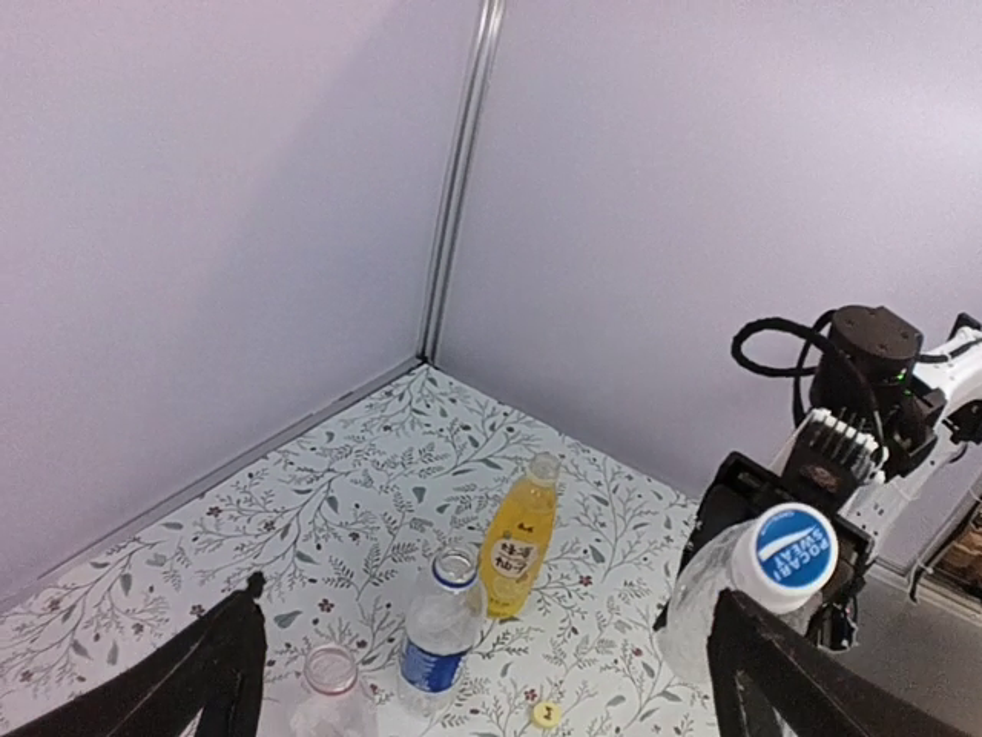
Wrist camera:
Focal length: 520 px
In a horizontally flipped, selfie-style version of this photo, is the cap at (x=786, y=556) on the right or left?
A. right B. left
B
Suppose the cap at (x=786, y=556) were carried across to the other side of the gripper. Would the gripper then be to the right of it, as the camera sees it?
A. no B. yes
B
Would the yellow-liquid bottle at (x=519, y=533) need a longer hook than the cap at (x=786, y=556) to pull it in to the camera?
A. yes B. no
A
